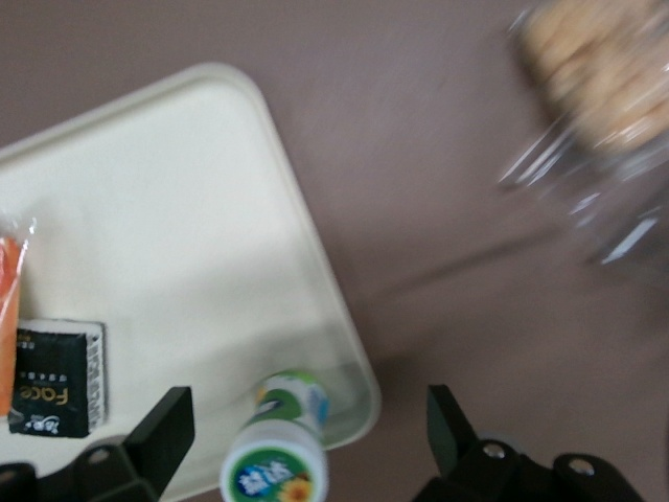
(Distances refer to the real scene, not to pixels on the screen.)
The vector from the spot at pixel (x=610, y=457) to the spot at pixel (x=130, y=113) has a length of 41.4 cm.
Weighing the spot at pixel (x=202, y=454) against the spot at pixel (x=423, y=18) for camera distance, the nearer is the spot at pixel (x=423, y=18).
By my estimate, the spot at pixel (x=193, y=112) is 25.8 cm from the camera.
Looking through the camera, the spot at pixel (x=130, y=113) is about 25.8 cm away.
